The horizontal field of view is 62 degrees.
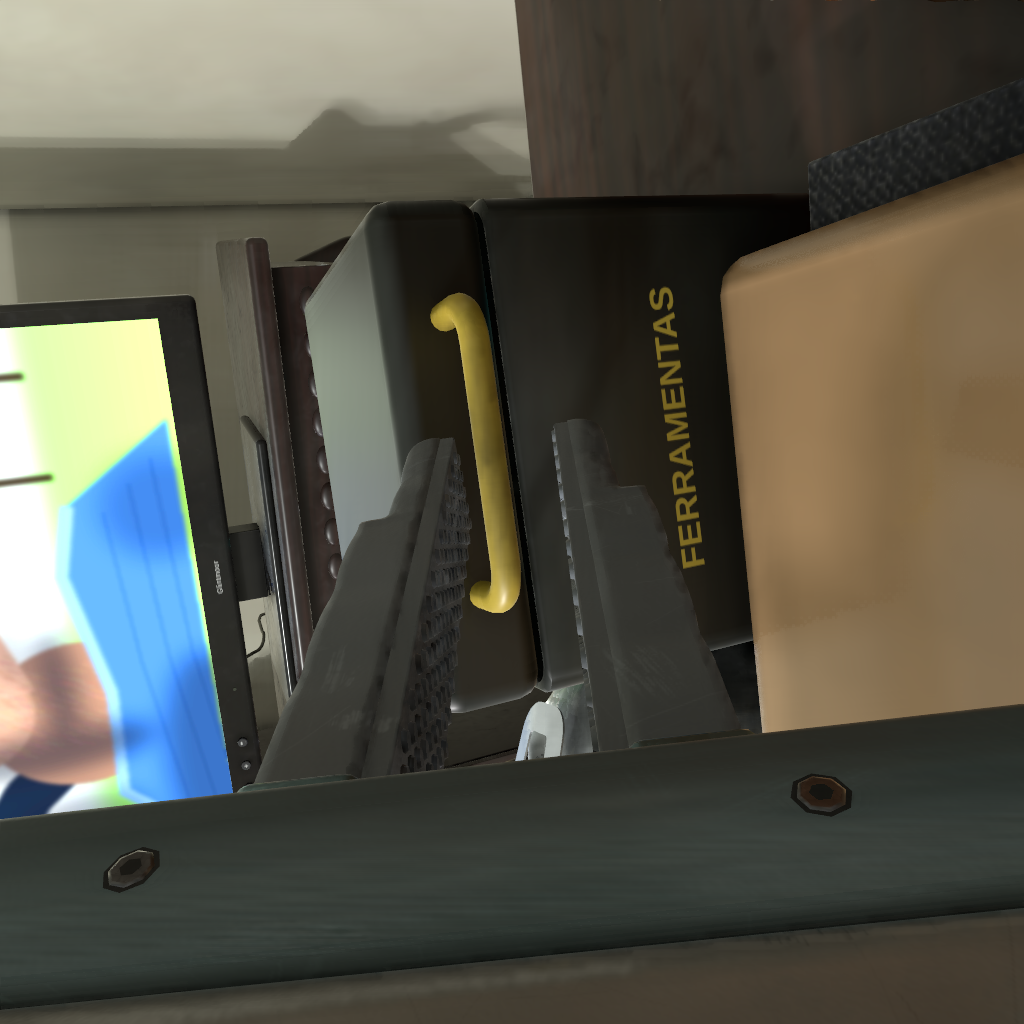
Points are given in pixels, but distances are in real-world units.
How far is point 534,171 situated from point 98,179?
1.418m

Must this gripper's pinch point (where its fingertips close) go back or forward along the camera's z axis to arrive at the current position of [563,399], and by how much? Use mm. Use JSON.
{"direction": "forward", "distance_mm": 47}

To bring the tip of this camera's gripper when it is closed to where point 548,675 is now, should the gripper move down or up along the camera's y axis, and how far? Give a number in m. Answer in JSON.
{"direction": "down", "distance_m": 0.058}

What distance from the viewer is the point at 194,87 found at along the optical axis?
3.918 feet

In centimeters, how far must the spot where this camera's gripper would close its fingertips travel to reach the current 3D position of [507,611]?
5.6

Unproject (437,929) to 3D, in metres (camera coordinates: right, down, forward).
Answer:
(-0.006, 0.031, 0.063)

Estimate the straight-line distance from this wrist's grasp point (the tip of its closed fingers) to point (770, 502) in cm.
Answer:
8.0

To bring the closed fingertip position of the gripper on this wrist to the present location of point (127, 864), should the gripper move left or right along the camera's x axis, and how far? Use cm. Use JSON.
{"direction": "left", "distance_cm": 3.3}

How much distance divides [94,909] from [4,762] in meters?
1.479

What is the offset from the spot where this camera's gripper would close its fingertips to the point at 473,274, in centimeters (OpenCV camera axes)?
(-1.1, -5.9, 3.7)

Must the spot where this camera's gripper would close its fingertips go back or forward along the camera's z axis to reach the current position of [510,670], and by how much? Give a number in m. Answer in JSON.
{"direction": "forward", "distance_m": 0.042}

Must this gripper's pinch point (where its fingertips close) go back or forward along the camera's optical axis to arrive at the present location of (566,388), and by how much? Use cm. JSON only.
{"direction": "forward", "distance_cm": 4.8}

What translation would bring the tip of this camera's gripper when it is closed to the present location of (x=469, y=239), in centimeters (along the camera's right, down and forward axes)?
(-1.2, -6.9, 3.6)

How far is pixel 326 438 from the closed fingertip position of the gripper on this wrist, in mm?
156

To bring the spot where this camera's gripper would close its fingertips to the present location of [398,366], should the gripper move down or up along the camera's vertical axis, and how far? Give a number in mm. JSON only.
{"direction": "up", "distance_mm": 32}

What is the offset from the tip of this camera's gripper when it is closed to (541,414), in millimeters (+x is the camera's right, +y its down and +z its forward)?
(9, -20, 45)

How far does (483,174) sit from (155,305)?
0.897 m

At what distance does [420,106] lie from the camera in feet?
4.501

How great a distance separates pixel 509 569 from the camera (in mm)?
222

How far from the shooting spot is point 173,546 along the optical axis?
131.3cm
